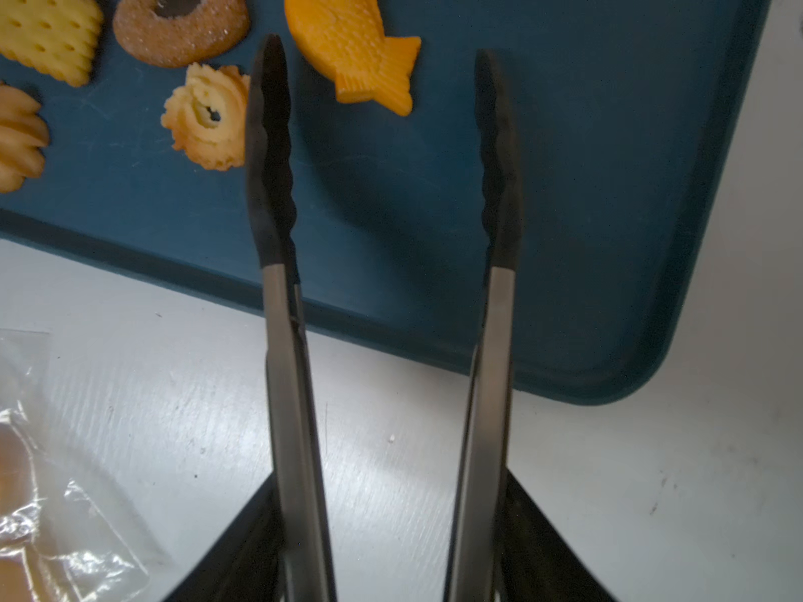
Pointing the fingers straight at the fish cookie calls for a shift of 1.4 centimetres left and 10.9 centimetres up.
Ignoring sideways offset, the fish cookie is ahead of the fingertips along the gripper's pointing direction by 10.0 centimetres.
